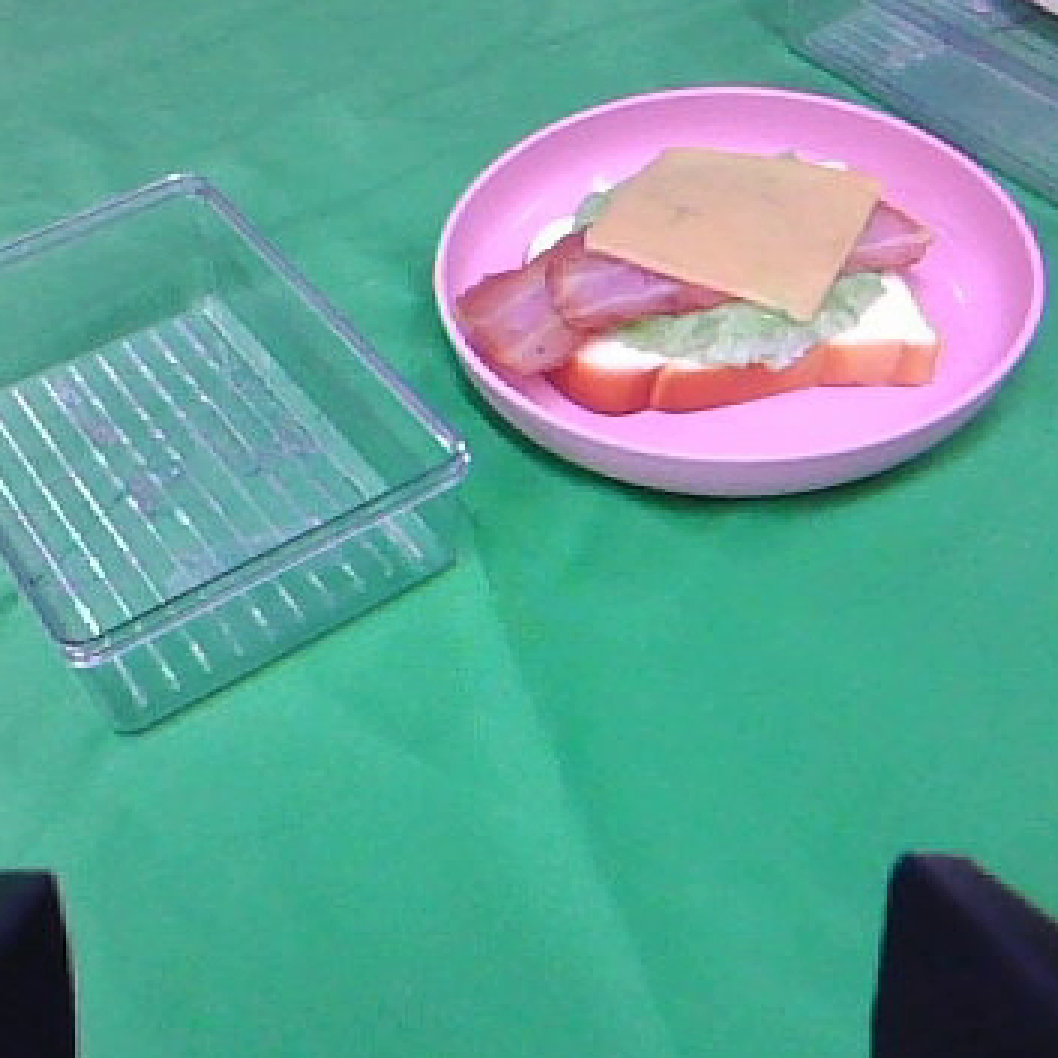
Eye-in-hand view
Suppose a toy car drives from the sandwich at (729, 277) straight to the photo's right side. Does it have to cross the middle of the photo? No.
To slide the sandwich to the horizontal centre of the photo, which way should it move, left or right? Left.
